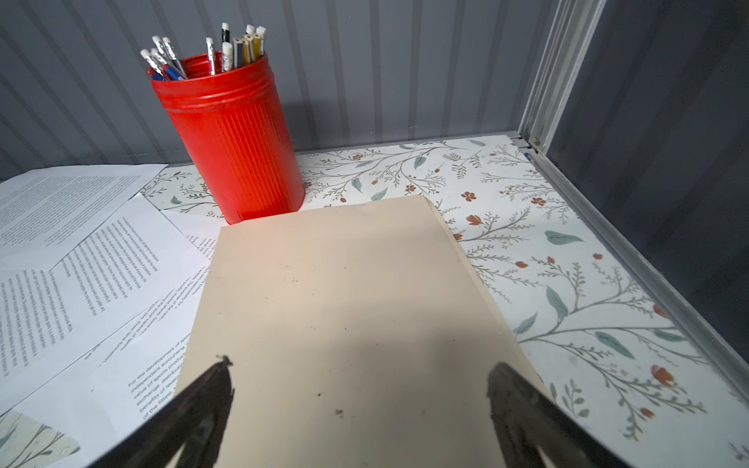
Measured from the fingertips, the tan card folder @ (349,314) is 13 centimetres away.
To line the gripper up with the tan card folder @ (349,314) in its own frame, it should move 1 centimetre left and 7 centimetres down.
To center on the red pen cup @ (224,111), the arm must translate left.
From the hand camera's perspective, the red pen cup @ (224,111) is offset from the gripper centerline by 7 centimetres up.
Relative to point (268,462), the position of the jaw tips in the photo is higher.
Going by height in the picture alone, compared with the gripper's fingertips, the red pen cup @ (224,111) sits higher.
